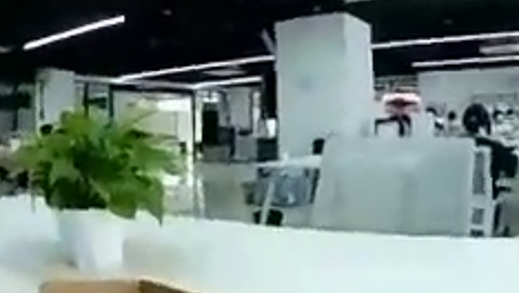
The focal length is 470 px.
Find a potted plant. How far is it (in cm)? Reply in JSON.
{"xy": [98, 172], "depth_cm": 90.6}
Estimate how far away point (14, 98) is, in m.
5.31
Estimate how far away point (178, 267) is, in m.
0.94
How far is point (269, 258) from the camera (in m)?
0.99
